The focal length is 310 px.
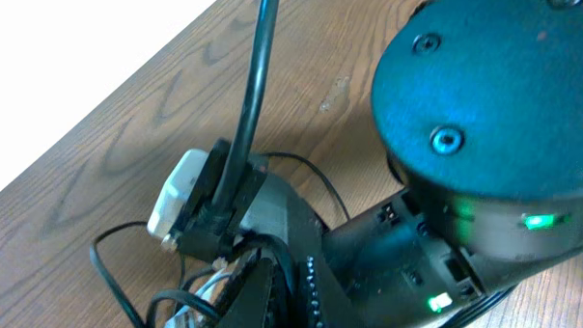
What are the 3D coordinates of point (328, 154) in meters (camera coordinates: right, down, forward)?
(0.053, -0.013, 0.445)

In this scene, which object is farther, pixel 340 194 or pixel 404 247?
pixel 340 194

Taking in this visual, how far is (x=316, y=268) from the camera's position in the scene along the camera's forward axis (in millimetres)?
84

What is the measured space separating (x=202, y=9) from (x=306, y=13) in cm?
19.5

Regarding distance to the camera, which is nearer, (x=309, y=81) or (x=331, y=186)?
(x=331, y=186)

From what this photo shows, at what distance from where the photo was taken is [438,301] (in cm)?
12.9

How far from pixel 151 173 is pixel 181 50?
0.236m

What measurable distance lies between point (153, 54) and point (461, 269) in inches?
22.27

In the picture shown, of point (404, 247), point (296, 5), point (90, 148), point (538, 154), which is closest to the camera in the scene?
point (538, 154)

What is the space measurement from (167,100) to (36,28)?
0.575 feet

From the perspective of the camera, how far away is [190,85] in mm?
508

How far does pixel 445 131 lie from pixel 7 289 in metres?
0.504

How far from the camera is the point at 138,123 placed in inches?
18.77

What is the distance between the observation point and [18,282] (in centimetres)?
37.4

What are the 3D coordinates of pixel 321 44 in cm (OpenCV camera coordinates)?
(5.3, -20.7, 54.3)

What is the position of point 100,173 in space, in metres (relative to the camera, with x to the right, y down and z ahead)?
(-0.268, 0.013, 0.439)

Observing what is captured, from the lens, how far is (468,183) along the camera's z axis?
2.53 inches

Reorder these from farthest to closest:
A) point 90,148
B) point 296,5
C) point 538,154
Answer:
point 296,5 → point 90,148 → point 538,154

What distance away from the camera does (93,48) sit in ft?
1.458

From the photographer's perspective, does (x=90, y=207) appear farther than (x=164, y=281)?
Yes

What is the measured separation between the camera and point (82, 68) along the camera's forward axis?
1.464 feet

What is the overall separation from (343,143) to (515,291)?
0.901ft

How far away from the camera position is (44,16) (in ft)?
1.233
